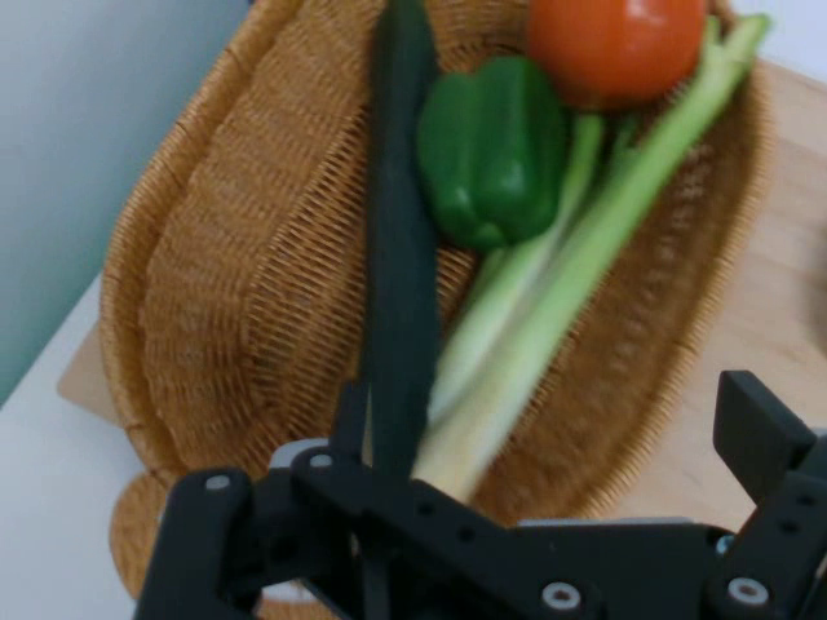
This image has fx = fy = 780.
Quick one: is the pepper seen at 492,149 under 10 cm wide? yes
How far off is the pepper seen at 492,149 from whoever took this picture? about 36.2 cm
